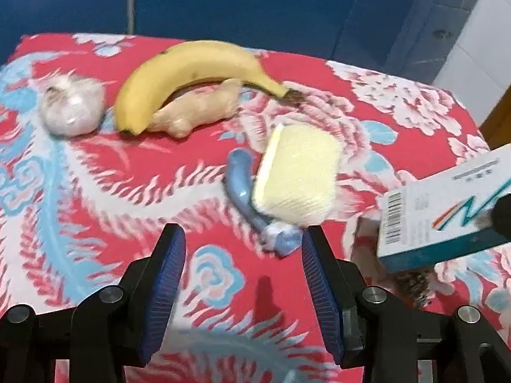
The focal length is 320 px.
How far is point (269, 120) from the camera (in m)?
0.275
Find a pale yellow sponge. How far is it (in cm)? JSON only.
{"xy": [299, 169], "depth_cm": 20.3}
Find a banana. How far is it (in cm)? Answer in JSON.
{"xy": [188, 63], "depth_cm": 26.6}
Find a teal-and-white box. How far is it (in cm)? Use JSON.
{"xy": [436, 219], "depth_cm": 14.2}
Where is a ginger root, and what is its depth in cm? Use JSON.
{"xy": [196, 108], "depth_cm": 24.4}
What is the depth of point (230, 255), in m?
0.191
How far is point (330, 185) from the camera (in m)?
0.198
